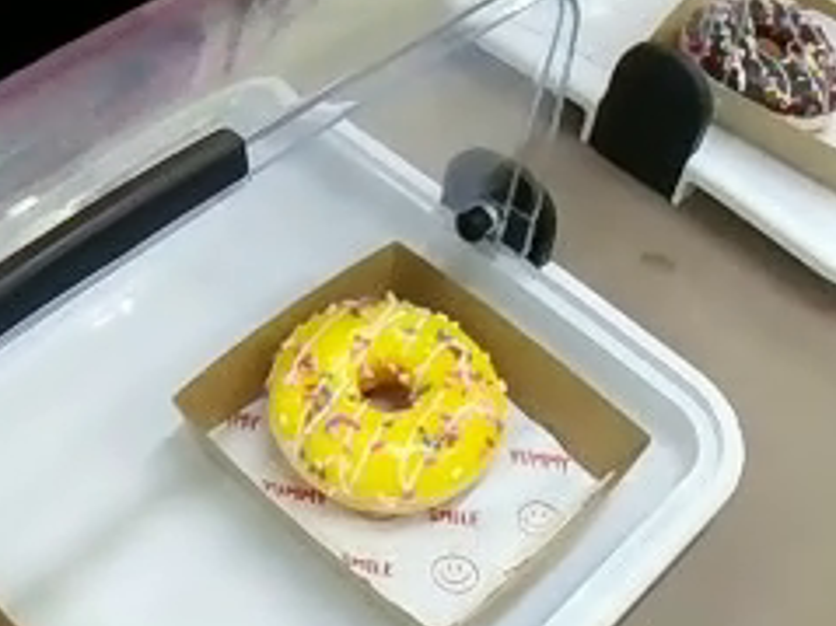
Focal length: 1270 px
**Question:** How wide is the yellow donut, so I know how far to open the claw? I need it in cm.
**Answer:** approx. 9.2cm

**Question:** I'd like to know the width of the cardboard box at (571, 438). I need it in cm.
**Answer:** approx. 14.4cm

